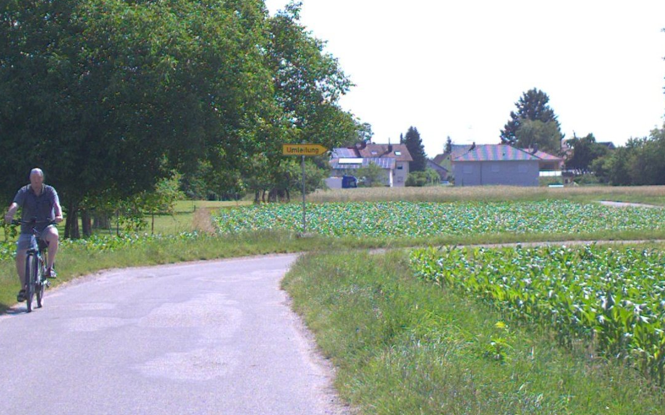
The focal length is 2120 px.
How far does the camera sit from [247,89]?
2534 inches

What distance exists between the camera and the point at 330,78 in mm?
71747

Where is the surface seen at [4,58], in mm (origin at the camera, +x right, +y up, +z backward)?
(-10448, 4707, -67279)

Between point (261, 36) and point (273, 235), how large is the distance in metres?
7.98

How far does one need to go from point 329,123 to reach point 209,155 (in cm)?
725

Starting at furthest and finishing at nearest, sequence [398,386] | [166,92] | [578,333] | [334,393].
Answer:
[166,92], [578,333], [334,393], [398,386]

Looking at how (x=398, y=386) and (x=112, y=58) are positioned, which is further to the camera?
(x=112, y=58)

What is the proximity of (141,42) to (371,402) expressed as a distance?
163 feet

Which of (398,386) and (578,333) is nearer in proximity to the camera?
(398,386)

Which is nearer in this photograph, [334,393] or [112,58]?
[334,393]

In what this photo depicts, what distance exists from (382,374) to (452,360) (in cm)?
69

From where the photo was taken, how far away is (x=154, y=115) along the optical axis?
64.3 meters

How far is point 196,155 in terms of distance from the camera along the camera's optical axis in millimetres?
68173

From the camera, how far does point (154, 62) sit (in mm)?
62941

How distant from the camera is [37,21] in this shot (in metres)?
65.3

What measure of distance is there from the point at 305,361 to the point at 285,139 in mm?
48385

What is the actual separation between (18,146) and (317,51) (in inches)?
457

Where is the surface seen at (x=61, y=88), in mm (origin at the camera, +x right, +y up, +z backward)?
(-8238, 3616, -64177)

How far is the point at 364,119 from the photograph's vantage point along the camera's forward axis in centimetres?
7214

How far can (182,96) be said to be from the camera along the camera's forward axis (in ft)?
210

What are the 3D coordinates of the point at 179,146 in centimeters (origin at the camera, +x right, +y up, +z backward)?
(-475, 189, -6560)

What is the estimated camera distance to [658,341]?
58.9 ft

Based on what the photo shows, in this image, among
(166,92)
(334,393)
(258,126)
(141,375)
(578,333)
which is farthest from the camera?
(258,126)
